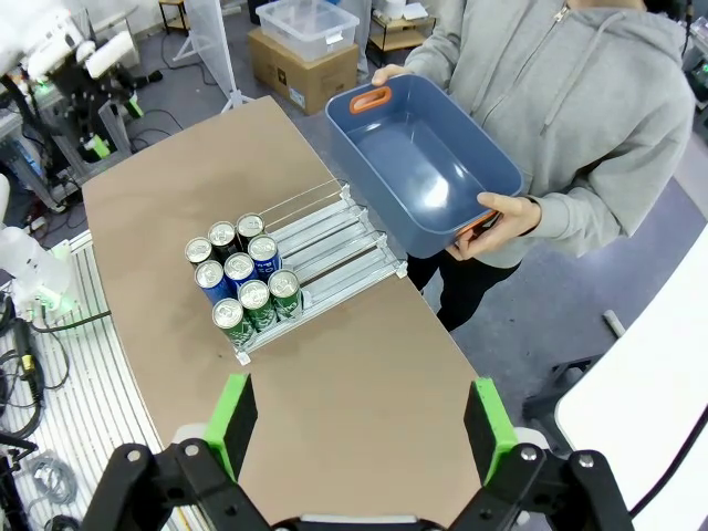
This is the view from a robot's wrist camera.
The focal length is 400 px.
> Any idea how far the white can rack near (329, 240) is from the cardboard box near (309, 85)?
The real-world distance between the white can rack near (329, 240) and the cardboard box near (309, 85) is approximately 150.8cm.
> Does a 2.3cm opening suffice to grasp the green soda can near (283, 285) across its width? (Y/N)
N
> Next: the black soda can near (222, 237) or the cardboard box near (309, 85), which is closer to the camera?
Between the black soda can near (222, 237) and the cardboard box near (309, 85), the one closer to the camera is the black soda can.
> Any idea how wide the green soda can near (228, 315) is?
The width across the green soda can near (228, 315) works out to 4.6cm.
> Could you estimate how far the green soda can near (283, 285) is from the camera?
The depth at the green soda can near (283, 285) is 64.9cm.
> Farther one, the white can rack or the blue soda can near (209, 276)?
Of the white can rack and the blue soda can near (209, 276), the one sitting further away is the white can rack.
